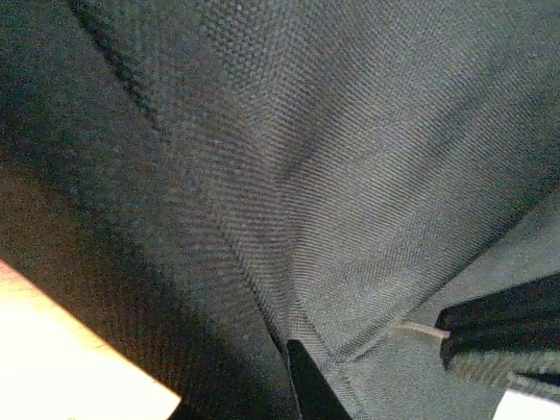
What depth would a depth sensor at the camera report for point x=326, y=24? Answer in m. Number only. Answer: 0.094
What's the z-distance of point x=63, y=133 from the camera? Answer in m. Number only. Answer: 0.059
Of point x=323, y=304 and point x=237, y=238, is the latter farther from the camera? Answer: No
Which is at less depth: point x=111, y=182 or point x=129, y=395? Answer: point x=111, y=182
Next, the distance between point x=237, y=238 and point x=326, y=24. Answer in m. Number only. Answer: 0.053
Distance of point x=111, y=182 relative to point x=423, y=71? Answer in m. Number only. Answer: 0.093
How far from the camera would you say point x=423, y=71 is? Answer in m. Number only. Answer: 0.117
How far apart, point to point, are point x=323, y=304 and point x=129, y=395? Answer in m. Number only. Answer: 0.076
